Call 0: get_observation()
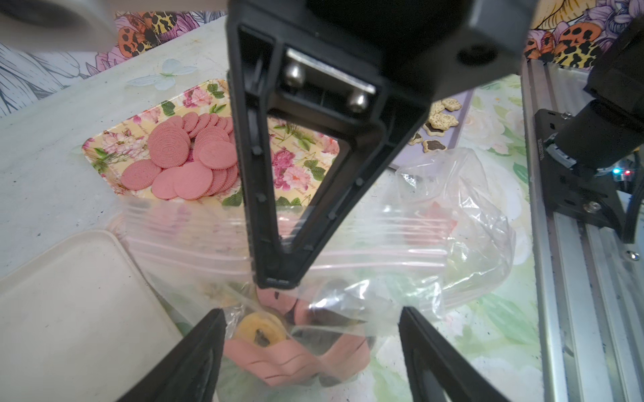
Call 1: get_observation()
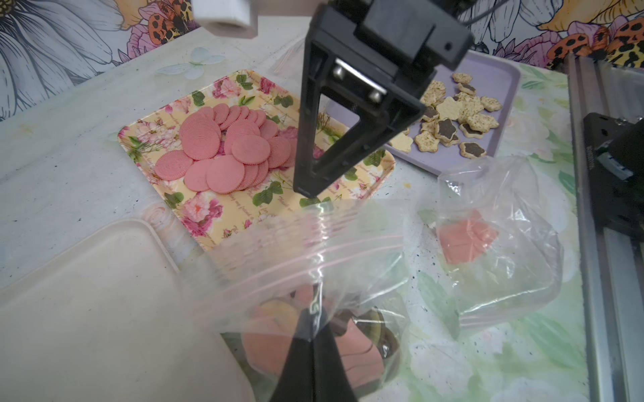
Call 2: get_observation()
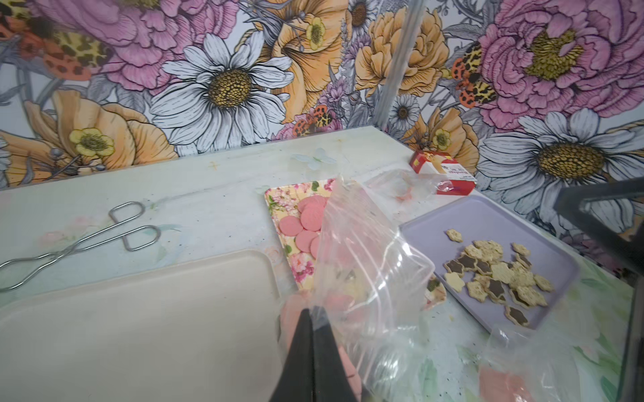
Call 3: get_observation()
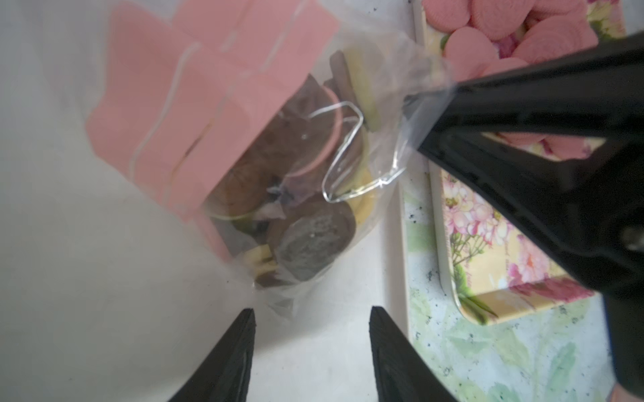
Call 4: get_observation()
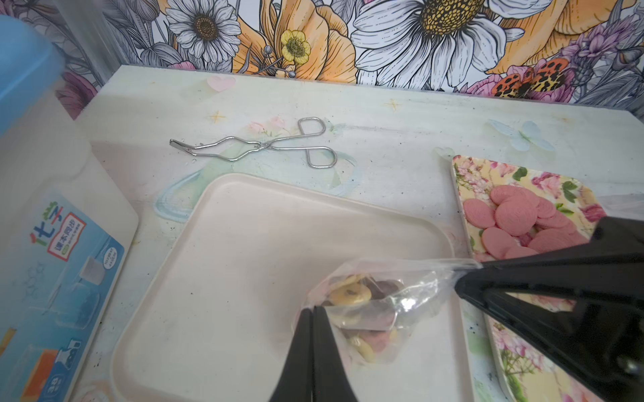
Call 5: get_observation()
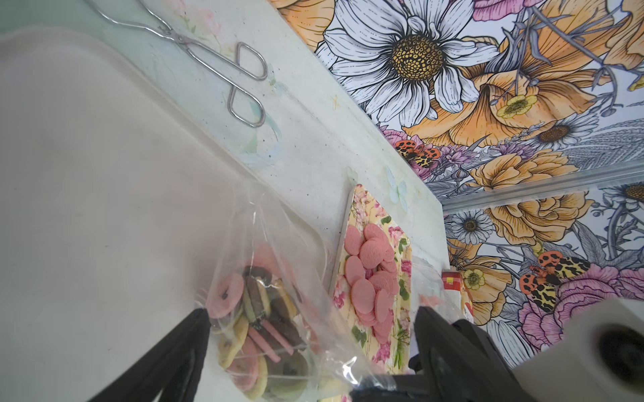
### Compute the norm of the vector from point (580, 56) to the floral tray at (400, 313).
0.533 metres

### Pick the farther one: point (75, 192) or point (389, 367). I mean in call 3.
point (75, 192)

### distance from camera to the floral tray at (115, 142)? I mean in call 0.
0.303 metres

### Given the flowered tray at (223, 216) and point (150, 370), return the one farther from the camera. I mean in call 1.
the flowered tray at (223, 216)

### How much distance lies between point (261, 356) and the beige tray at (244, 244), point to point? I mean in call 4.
0.106 metres

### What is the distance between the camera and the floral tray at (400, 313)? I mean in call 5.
0.413 metres

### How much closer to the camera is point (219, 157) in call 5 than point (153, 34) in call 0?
0.278 metres

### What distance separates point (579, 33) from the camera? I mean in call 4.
0.438 metres

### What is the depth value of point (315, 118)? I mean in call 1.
0.130 metres

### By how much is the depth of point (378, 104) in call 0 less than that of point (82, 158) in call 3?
0.030 metres

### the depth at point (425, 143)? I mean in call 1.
0.289 metres

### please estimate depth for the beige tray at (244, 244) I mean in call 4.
0.260 metres

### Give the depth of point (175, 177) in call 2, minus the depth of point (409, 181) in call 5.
-0.148 metres

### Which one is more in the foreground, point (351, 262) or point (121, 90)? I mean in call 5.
point (121, 90)

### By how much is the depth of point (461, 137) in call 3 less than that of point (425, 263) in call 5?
0.461 metres

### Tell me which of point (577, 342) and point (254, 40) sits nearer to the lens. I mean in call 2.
point (577, 342)

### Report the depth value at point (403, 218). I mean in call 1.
0.237 metres

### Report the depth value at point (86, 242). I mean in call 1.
0.212 metres

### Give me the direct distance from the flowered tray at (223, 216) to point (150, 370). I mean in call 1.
0.124 metres

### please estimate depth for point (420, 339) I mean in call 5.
0.094 metres

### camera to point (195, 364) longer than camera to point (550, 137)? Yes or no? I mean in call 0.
no

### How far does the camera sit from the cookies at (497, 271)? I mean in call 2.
0.383 metres

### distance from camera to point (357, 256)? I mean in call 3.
0.131 metres

